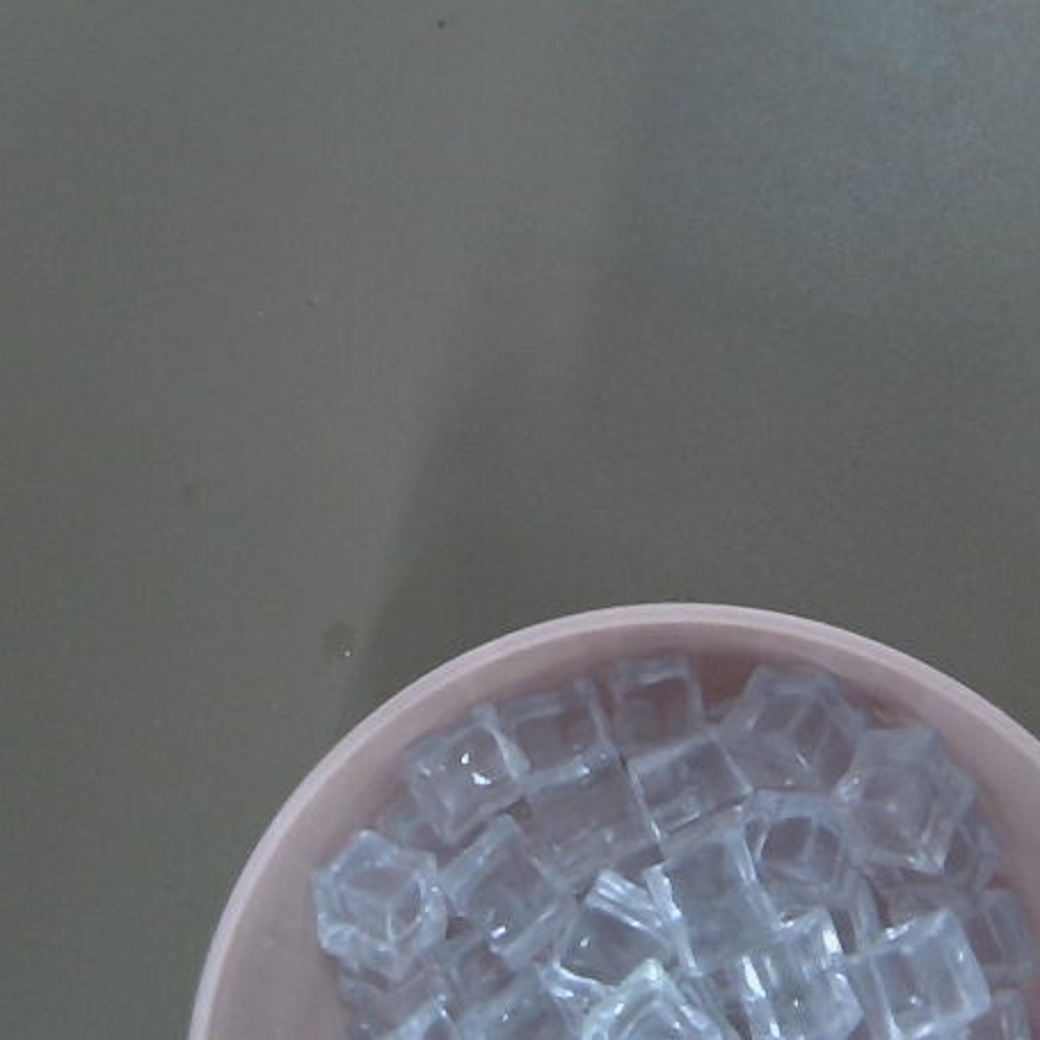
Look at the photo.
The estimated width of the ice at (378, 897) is 1.3 inches.
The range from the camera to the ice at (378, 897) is 9.8 inches.
